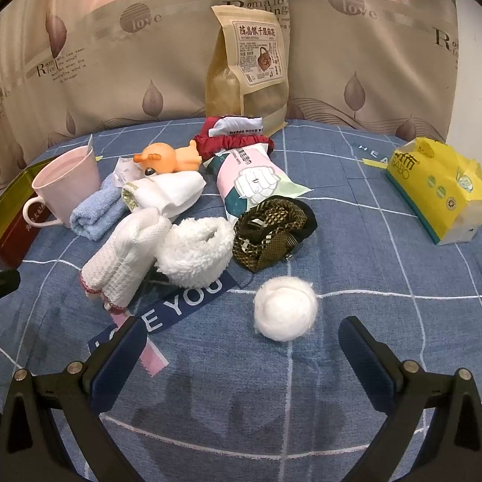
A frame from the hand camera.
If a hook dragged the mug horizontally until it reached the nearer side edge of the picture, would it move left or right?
left

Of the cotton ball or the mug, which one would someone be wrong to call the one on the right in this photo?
the mug

